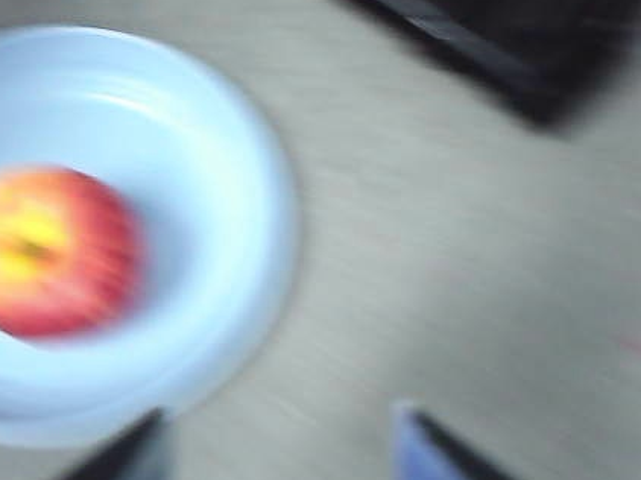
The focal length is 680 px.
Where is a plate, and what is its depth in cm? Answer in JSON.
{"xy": [116, 105], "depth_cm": 35.0}
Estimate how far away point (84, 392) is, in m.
0.312
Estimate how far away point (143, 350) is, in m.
0.321
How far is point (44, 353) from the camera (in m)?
0.314
